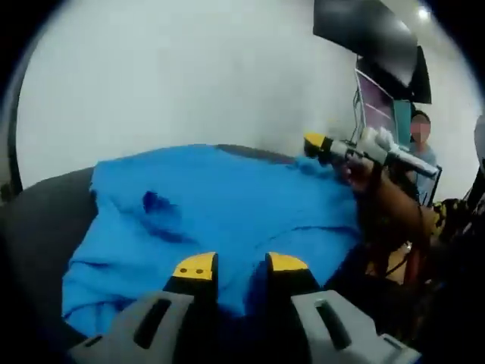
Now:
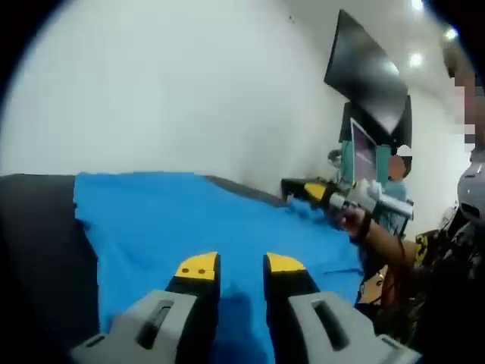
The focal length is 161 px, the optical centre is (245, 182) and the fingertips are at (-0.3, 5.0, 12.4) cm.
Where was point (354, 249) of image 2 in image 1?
[354, 205]
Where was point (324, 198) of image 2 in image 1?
[324, 146]
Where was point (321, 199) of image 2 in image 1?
[321, 147]
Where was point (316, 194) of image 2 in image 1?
[316, 142]
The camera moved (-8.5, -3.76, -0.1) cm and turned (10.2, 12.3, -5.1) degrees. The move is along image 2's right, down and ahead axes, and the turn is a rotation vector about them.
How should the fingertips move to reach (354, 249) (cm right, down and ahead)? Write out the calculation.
Match in image 1: (354, 205)
Lens distortion: too large to triangulate
Estimated depth ≈ 22.5 cm
Right of the camera ≈ 19.7 cm
Down from the camera ≈ 12.2 cm
Offset = (right, down, depth) − fingertips = (19.7, 12.2, 22.5) − (-0.3, 5.0, 12.4) = (20.0, 7.2, 10.1) cm
Is that point where the fingertips would close? no
